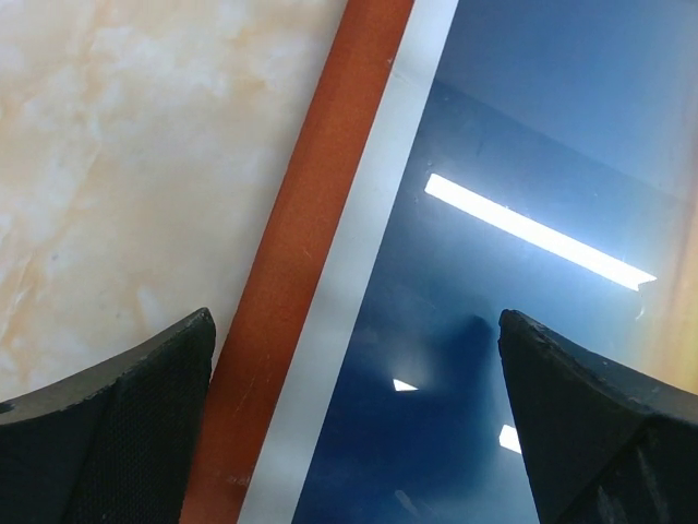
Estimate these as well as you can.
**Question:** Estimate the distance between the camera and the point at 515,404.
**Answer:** Somewhere near 133 mm.

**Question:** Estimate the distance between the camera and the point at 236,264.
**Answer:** Somewhere near 160 mm.

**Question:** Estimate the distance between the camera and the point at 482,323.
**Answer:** Somewhere near 159 mm.

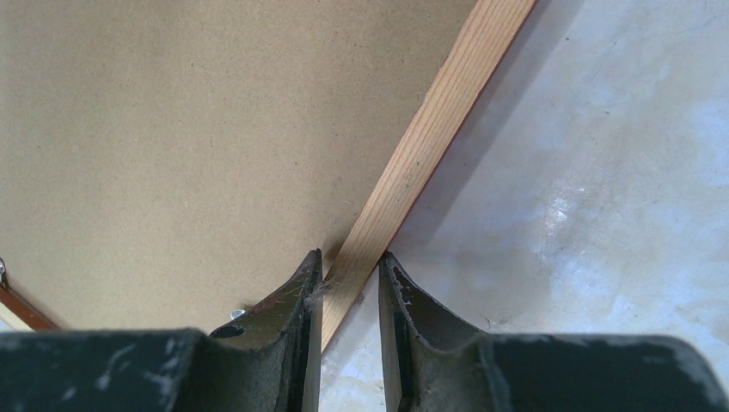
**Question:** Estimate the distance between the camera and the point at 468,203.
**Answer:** Somewhere near 137 mm.

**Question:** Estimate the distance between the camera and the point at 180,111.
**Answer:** Somewhere near 160 mm.

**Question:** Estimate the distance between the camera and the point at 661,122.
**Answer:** Somewhere near 112 mm.

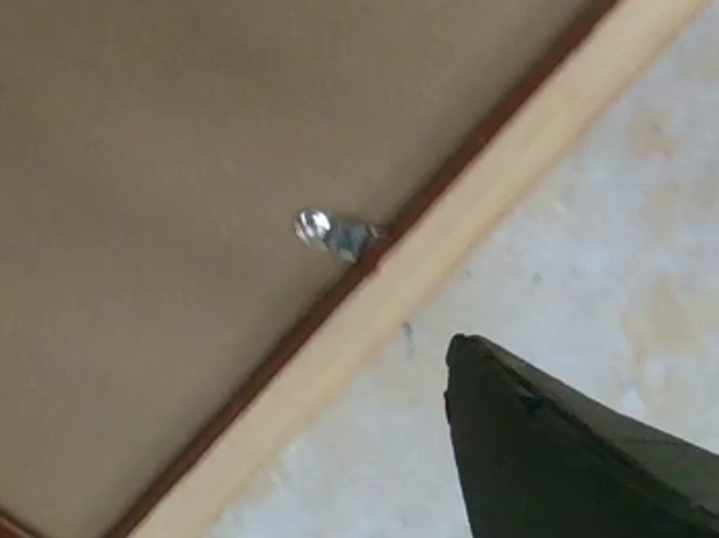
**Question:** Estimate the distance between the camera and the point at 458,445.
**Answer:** Somewhere near 148 mm.

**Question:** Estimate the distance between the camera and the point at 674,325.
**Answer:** Somewhere near 242 mm.

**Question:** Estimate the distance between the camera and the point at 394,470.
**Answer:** Somewhere near 246 mm.

